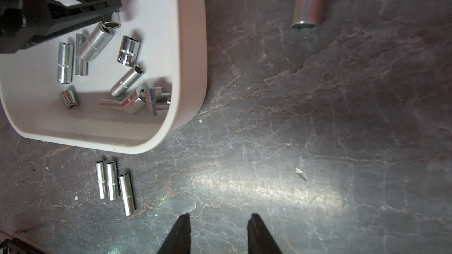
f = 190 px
<question>Suppose a half-photo thumbnail must exclude the long socket at x=112, y=165. Which half, left or right, should it show?</question>
<answer>Right</answer>
<question>If you push the thin socket at x=127, y=196 sideways from its left side, as seen from the camera, does it move toward the gripper or away from the gripper?</question>
<answer>Toward the gripper</answer>
<question>If the gripper is at the image centre, which way, left or right, must it move in the image to reach the longer silver socket at x=64, y=73?</question>
<answer>Left</answer>
